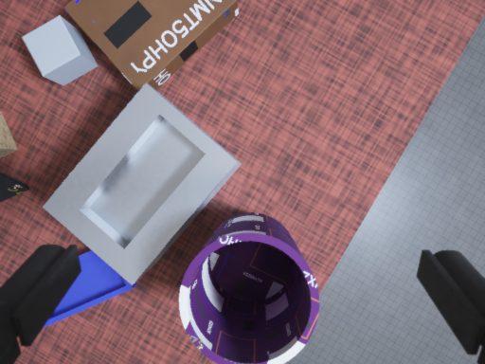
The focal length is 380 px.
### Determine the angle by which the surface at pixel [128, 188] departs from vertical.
90°

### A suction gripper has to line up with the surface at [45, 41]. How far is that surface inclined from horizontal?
0°

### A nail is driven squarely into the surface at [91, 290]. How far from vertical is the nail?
0°

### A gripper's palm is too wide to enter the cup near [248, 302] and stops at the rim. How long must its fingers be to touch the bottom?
10.5 centimeters

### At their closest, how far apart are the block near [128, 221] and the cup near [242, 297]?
2.0 centimeters

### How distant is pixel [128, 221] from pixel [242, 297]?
11.9 centimeters

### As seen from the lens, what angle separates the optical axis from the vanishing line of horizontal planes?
87°

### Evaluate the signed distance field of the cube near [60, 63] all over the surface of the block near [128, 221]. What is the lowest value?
6.7 centimeters

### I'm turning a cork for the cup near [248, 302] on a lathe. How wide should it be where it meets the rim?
7.3 centimeters

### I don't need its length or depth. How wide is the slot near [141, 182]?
4.3 centimeters

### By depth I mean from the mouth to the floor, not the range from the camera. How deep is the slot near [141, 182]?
1.6 centimeters

